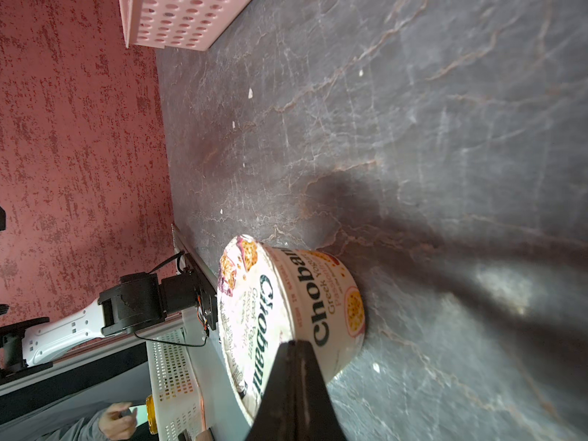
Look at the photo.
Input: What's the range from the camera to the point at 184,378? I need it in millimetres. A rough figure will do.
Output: 708 mm
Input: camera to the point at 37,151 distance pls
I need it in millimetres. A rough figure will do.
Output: 547 mm
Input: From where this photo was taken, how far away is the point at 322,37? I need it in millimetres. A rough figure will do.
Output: 138 mm
